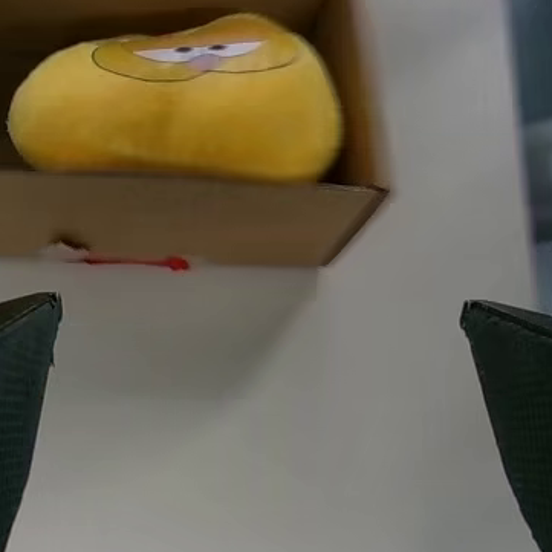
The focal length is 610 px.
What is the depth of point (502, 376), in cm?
9.0
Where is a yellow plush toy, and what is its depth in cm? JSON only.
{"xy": [230, 97], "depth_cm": 19.1}
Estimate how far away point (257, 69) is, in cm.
19.5
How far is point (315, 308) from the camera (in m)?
0.231
